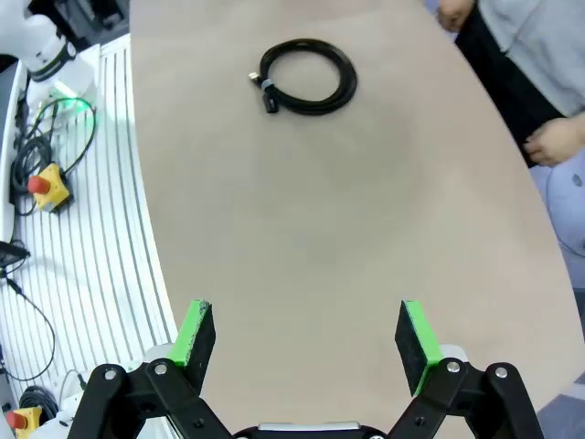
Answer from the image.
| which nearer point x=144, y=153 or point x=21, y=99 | Point x=144, y=153. |
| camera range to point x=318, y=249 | 431mm. |
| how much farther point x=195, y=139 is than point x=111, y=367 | 387mm. |
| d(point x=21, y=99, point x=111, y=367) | 1017mm. |
